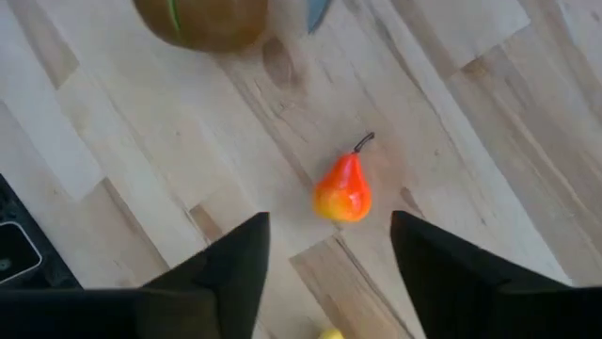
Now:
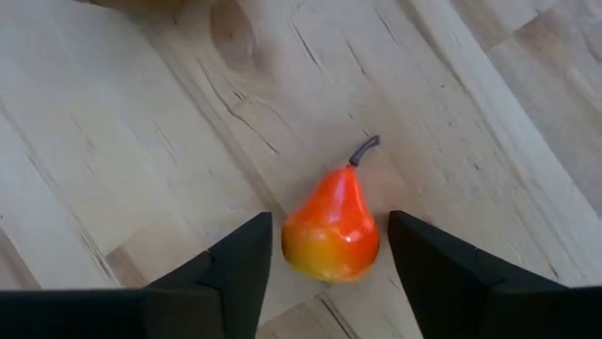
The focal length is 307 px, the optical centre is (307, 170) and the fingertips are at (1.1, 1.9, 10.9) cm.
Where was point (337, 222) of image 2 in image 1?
[345, 187]
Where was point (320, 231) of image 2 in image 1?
[334, 193]
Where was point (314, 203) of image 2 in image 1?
[331, 176]
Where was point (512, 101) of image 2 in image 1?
[458, 112]
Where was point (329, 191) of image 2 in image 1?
[340, 169]
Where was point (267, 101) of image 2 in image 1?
[300, 108]
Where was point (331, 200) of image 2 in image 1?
[341, 174]
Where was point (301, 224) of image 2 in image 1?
[322, 189]
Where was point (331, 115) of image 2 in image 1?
[342, 117]
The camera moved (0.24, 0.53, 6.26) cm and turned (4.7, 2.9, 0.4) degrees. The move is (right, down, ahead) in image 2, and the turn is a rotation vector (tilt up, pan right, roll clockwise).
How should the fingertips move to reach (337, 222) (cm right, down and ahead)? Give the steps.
In image 1: (345, 187)
Lens distortion: small
Corrected for the turn = (345, 187) rotated by (-4.7, -2.9, -0.4) degrees = (330, 212)
Parallax in y = 212 - 222 = -10 px
Pixels from centre = 212 - 170 = 42 px
Depth = (focal length × move down - pixels from centre × move ahead) / parallax = (307 × 0.53 - 42 × 6.26) / (-10) = (162.71 - 262.92) / (-10) = -100.21 / (-10) = 10.0 cm
Right of the camera = (x - centre x) × depth / focal length = (337 - 307) × 10.0 / 307 = 1.0 cm
Down from the camera = (y - centre y) × depth / focal length = (222 - 170) × 10.0 / 307 = 1.7 cm
From the fingertips = (right, down, depth) - fingertips = (1.0, 1.7, 10.0) - (1.1, 1.9, 10.9) = (-0.1, -0.2, -0.9) cm
Would closing now pinch that exact spot? yes
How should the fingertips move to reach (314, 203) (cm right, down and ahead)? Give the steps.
In image 1: (331, 176)
Lens distortion: small
Corrected for the turn = (331, 176) rotated by (-4.7, -2.9, -0.4) degrees = (316, 201)
Parallax in x = 316 - 314 = 2 px, too small to triangulate
Estimated depth ≈ 9.9 cm
Right of the camera = (x - centre x) × depth / focal length = (314 - 307) × 9.9 / 307 = 0.2 cm
Down from the camera = (y - centre y) × depth / focal length = (203 - 170) × 9.9 / 307 = 1.1 cm
From the fingertips = (right, down, depth) - fingertips = (0.2, 1.1, 9.9) - (1.1, 1.9, 10.9) = (-0.9, -0.8, -1.0) cm
Would closing now pinch that exact spot? maybe
